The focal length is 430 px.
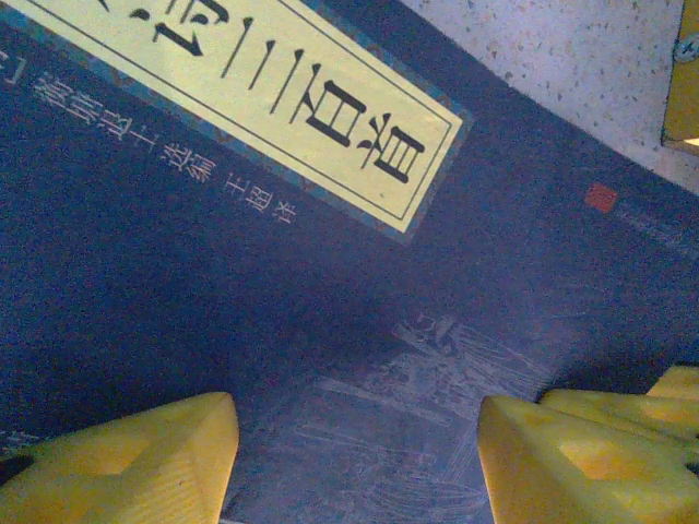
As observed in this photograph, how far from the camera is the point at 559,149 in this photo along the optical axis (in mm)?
115

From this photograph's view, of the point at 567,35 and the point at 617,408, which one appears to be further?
the point at 567,35

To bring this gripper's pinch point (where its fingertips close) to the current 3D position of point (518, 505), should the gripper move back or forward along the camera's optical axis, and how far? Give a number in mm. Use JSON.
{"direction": "back", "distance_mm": 22}

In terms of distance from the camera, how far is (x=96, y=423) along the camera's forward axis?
0.273ft

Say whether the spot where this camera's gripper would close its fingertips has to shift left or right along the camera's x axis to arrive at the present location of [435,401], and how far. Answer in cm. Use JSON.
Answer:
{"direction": "right", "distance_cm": 2.2}

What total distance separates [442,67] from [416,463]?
0.10m

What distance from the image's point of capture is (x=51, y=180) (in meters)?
0.07

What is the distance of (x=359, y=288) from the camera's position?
100mm

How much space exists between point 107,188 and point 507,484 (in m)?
0.09

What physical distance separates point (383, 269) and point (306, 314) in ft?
0.07

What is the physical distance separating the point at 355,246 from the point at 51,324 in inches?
2.41

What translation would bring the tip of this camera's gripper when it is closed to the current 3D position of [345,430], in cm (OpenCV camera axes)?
(-0.2, 0.8, 1.3)

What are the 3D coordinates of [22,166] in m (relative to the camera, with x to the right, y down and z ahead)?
(-0.055, -0.016, 0.071)

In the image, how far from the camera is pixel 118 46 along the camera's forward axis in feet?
0.25

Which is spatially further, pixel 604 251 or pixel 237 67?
pixel 604 251

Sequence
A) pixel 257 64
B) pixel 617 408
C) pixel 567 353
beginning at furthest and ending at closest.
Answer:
pixel 567 353 → pixel 617 408 → pixel 257 64

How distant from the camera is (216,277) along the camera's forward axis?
0.09 m

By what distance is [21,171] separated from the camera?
7.1 cm

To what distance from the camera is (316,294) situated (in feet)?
0.31

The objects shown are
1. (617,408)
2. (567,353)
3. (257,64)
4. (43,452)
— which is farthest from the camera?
(567,353)

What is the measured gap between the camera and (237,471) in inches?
3.86

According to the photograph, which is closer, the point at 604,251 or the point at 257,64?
the point at 257,64

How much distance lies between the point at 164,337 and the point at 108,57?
5.3cm

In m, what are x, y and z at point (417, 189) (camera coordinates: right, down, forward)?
(0.016, -0.017, 0.101)

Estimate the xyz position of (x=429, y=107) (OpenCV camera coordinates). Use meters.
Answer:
(0.019, -0.036, 0.098)

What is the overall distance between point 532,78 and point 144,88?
120mm

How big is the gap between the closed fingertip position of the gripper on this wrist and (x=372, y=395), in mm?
15
